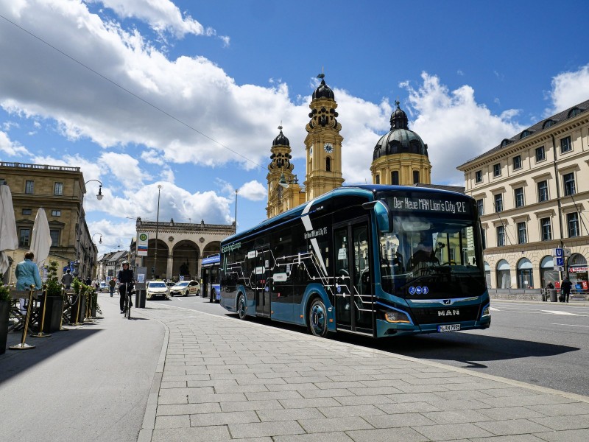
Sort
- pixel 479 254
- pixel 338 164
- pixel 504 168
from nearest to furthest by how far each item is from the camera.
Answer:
pixel 479 254, pixel 504 168, pixel 338 164

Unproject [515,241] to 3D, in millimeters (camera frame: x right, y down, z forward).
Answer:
(20851, 1915, 43281)

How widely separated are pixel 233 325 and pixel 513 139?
136 ft

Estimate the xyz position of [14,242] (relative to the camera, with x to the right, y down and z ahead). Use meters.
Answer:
(-6.24, 0.48, 10.19)

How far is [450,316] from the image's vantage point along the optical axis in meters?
8.31

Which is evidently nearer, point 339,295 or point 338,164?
point 339,295

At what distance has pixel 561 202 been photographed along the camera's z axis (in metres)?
38.4

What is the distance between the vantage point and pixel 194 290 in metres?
49.7

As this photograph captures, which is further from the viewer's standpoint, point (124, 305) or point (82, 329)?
point (124, 305)

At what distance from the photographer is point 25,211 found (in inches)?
2520

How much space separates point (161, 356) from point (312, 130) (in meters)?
66.3

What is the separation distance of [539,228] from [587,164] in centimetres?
707

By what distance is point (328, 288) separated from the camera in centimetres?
995

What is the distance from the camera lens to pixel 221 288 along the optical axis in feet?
61.5

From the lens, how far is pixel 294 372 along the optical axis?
239 inches

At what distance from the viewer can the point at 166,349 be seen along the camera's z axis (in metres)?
7.95

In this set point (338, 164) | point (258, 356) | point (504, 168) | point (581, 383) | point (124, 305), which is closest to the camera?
point (581, 383)

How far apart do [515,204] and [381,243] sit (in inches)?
1595

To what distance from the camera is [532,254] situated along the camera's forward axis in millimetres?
40906

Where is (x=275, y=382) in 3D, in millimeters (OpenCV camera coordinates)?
(-224, 1925, 5453)

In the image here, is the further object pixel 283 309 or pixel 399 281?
pixel 283 309

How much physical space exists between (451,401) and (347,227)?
5129 mm

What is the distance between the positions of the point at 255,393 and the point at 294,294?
6.77m
